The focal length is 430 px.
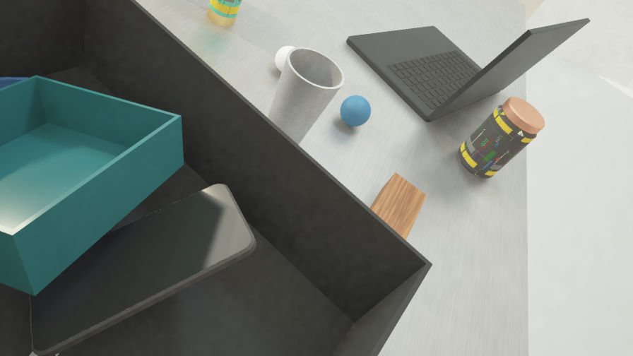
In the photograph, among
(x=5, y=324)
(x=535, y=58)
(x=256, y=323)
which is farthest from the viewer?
(x=535, y=58)

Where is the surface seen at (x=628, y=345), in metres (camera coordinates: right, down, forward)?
(1.340, 0.721, 1.827)

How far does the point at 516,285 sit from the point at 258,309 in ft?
1.126

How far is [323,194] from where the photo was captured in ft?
1.135

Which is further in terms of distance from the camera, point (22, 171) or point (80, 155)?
point (80, 155)

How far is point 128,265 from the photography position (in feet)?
0.980

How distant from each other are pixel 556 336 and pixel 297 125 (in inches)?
66.49

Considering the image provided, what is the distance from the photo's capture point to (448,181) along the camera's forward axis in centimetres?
61.4

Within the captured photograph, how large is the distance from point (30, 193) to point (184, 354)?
0.519 feet

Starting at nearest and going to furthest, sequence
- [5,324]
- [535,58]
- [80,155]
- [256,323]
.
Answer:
1. [5,324]
2. [80,155]
3. [256,323]
4. [535,58]

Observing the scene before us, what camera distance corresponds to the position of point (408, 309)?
439 millimetres

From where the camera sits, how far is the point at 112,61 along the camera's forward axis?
0.427m

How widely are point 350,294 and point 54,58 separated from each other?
37.2cm

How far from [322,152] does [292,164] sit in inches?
7.52

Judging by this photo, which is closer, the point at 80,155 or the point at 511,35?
the point at 80,155

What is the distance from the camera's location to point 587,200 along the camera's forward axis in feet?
8.231

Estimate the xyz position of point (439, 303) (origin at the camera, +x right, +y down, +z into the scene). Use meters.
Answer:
(0.134, 0.136, 0.461)

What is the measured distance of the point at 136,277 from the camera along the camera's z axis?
291mm

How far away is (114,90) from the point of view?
1.471 feet

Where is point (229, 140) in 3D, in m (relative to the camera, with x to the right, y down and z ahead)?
(-0.078, -0.034, 0.381)

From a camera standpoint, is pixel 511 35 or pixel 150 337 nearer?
pixel 150 337

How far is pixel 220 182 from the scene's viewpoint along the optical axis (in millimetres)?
417

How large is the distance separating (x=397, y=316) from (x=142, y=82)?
0.320 m
